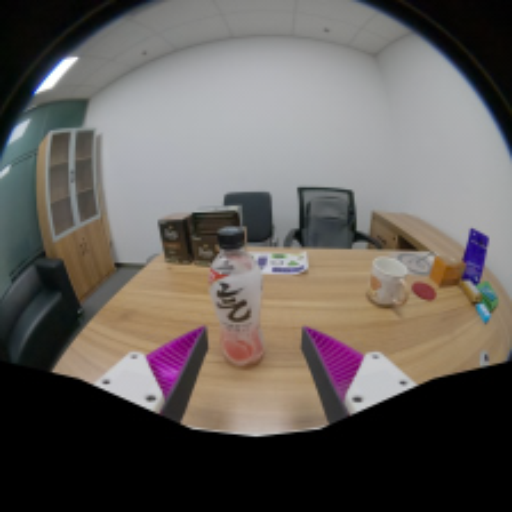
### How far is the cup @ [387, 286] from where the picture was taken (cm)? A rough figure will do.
~35cm.

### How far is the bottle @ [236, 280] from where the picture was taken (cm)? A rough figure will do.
~21cm.

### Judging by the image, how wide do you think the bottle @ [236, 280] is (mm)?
~55mm.

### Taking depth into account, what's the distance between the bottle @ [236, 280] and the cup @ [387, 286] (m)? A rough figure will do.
~0.33m.

